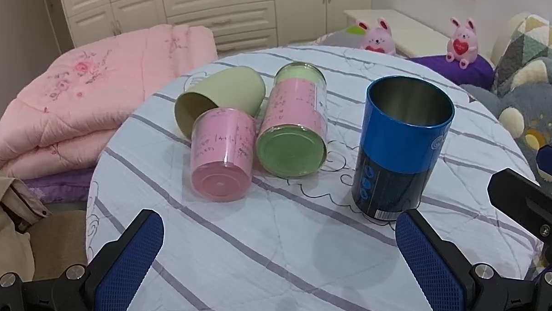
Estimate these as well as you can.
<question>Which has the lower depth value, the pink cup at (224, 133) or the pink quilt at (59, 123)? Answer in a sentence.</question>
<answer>For the pink cup at (224, 133) versus the pink quilt at (59, 123), closer to the camera is the pink cup.</answer>
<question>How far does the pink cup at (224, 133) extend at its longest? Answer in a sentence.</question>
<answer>The longest visible dimension of the pink cup at (224, 133) is 8.7 centimetres.</answer>
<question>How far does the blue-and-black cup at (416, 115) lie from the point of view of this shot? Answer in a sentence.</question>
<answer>From the viewpoint of this photo, the blue-and-black cup at (416, 115) is 21.1 centimetres away.</answer>
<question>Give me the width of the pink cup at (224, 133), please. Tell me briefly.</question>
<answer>The width of the pink cup at (224, 133) is 5.6 centimetres.</answer>
